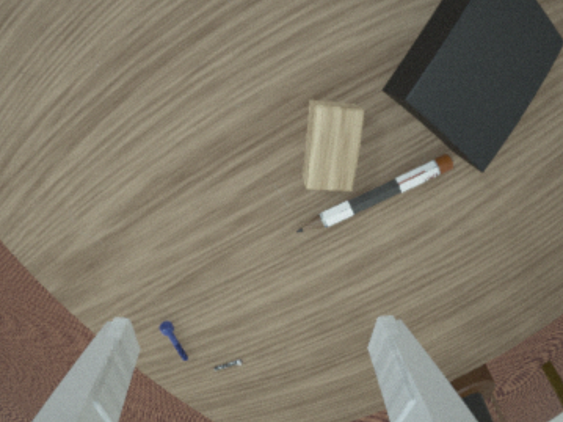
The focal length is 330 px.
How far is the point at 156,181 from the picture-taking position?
0.187 metres

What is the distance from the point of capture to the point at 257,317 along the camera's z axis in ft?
0.805

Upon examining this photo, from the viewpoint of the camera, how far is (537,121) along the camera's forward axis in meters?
0.181

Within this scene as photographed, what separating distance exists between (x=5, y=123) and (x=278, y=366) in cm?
29.5

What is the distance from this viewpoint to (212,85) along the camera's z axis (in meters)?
0.164

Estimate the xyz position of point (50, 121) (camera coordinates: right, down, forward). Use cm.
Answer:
(-13.9, -5.7, 16.2)

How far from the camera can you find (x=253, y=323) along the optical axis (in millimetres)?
249

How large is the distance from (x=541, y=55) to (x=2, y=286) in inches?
64.15

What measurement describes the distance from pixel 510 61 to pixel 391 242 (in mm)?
139

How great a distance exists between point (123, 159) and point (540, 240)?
0.335 m

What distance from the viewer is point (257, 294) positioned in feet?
0.766

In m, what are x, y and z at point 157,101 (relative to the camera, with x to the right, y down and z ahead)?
(-0.066, -0.061, 0.165)

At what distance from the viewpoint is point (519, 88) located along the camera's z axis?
139 millimetres

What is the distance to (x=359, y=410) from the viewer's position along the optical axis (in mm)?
335

